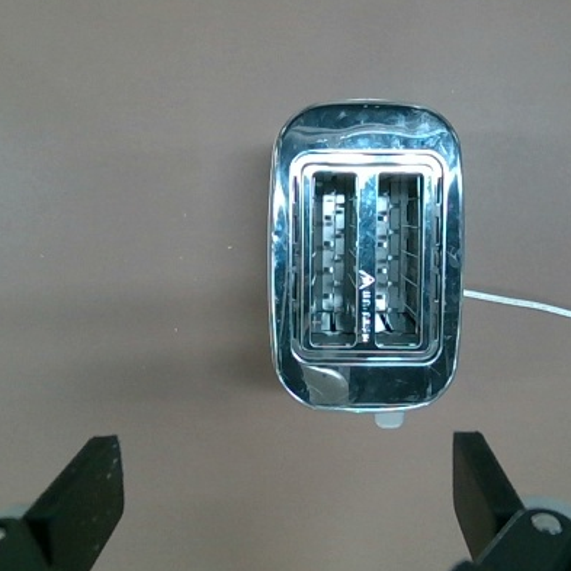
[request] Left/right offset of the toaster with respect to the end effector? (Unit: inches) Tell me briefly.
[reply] Approximately 1.8 inches to the right.
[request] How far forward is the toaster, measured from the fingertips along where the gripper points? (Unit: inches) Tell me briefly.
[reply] Approximately 11.2 inches.
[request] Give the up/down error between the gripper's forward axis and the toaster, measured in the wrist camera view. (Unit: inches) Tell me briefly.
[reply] Offset is 0.4 inches up.
